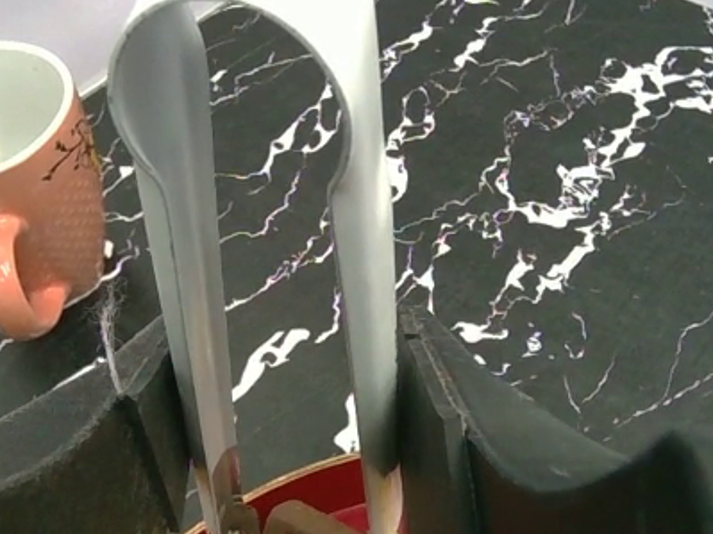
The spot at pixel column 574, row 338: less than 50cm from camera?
Yes.
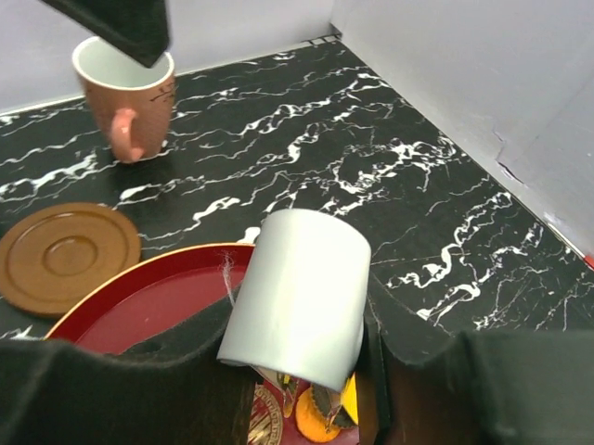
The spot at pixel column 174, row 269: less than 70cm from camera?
Yes.
